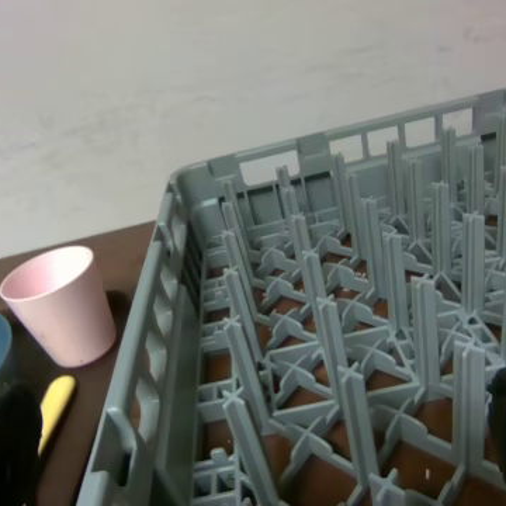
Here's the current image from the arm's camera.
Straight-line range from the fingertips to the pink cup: 28.8 cm.
